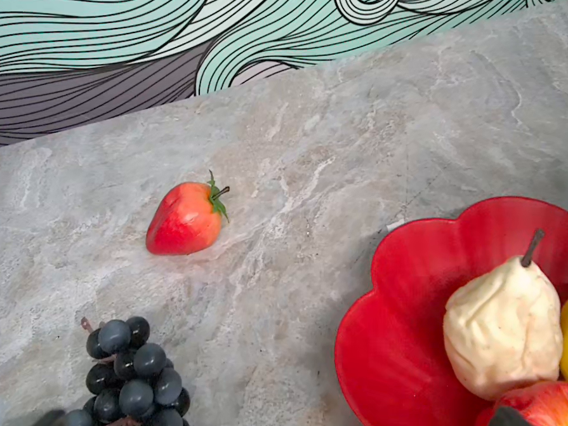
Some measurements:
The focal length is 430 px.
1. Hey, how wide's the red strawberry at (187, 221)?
57mm
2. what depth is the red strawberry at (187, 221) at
363mm
